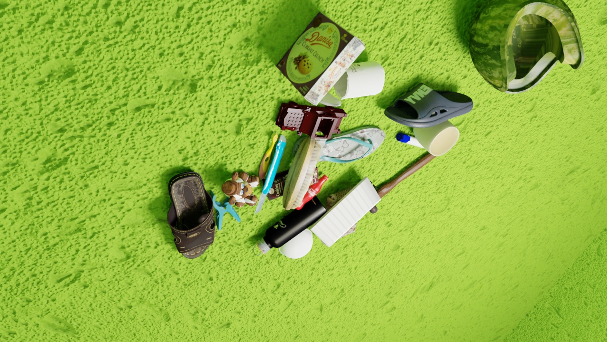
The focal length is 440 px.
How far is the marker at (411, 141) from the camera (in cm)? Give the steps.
Opposite edges: (395, 137), (423, 147)
Physical span parallel to the image plane ≈ 8.5 cm
Span in pixels = √((423 − 395)² + (147 − 137)²) = 30 px
Depth = focal length × physical span ÷ span in pixels = 440 × 8.5 ÷ 30 = 124.7 cm
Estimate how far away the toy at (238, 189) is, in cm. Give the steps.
Opposite edges: (222, 184), (259, 184)
Physical span parallel to the image plane ≈ 8.7 cm
Span in pixels = 259 − 222 = 37 px
Depth = focal length × physical span ÷ span in pixels = 440 × 8.7 ÷ 37 = 103.5 cm
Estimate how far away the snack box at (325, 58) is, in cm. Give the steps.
Opposite edges: (343, 28), (295, 88)
Physical span parallel to the image plane ≈ 15.3 cm
Span in pixels = √((343 − 295)² + (88 − 28)²) = 77 px
Depth = focal length × physical span ÷ span in pixels = 440 × 15.3 ÷ 77 = 87.4 cm
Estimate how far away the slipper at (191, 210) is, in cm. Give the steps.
Opposite edges: (187, 171), (195, 258)
Physical span parallel to the image plane ≈ 20.4 cm
Span in pixels = √((195 − 187)² + (258 − 171)²) = 87 px
Depth = focal length × physical span ÷ span in pixels = 440 × 20.4 ÷ 87 = 103.2 cm
